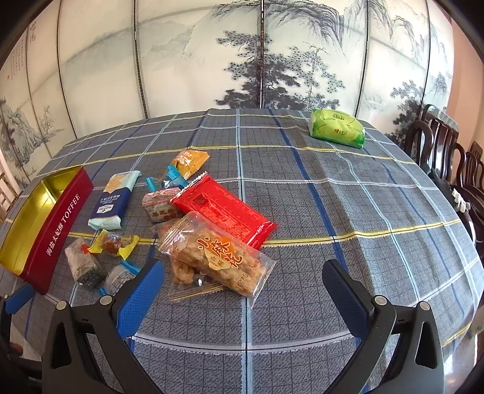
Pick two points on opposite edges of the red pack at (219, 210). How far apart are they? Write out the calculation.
Real size ~ 11.1 cm
Endpoints: (186, 186), (263, 242)
Size in the image = sqrt((263 - 186)**2 + (242 - 186)**2) = 95 px
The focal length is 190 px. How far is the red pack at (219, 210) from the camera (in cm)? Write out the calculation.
Distance from the camera = focal length * real size / size in the image = 190 * 11.1 / 95 = 22.2 cm
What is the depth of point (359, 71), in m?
0.560
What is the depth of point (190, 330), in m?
0.132
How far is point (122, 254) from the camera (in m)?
0.166
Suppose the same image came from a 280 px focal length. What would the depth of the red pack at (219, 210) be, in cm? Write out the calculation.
Distance from the camera = focal length * real size / size in the image = 280 * 11.1 / 95 = 32.7 cm
